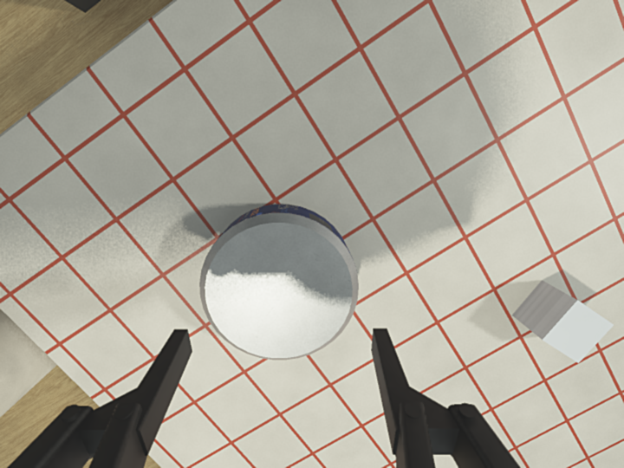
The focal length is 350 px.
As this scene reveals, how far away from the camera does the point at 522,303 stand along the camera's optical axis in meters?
0.227

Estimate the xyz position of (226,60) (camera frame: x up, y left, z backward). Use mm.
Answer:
(92, 45, -183)

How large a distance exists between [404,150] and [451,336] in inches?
5.04

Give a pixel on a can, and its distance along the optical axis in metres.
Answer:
(279, 282), 0.179 metres

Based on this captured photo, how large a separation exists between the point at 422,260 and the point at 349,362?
0.085 metres

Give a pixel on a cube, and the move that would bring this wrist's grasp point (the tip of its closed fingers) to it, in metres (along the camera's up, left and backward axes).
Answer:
[562, 321], offset (-0.009, -0.155, -0.065)

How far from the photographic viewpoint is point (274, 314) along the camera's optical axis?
0.184m

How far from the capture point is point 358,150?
7.79 inches

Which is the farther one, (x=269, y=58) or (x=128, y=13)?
(x=128, y=13)

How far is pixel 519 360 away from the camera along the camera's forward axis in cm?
23.8

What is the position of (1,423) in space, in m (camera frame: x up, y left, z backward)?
(-0.522, 0.856, -0.951)

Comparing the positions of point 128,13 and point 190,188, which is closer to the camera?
point 190,188

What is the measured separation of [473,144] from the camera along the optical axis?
0.654ft

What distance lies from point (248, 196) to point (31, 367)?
0.334m

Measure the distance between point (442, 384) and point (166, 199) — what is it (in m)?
0.219

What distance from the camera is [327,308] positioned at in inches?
7.25

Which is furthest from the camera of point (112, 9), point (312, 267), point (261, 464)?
point (112, 9)

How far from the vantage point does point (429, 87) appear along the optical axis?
191 mm

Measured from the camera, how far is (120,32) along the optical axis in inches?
28.31
